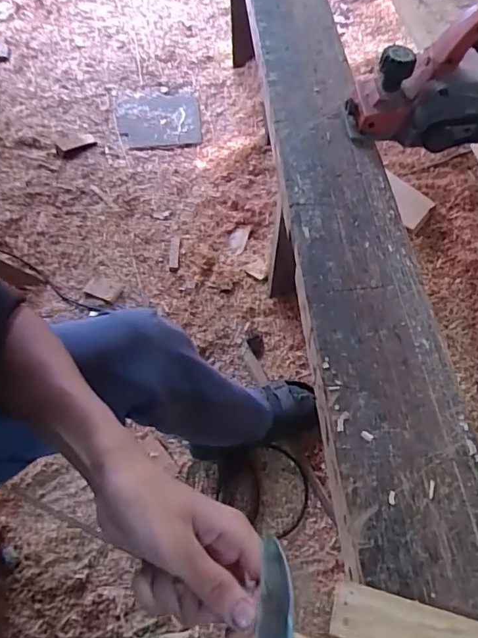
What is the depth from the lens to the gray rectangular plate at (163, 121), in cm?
143.9
